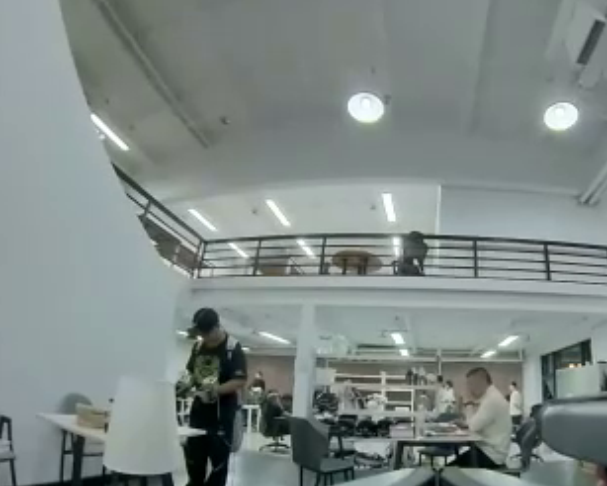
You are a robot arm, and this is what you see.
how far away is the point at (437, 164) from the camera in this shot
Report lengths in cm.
~521 centimeters
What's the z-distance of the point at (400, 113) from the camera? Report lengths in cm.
~540 centimeters
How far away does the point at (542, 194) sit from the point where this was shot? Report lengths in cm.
~462 centimeters
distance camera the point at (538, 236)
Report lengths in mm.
~4302 millimeters
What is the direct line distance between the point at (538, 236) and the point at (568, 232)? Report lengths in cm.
~63 centimeters
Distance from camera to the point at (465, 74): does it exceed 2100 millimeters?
Yes
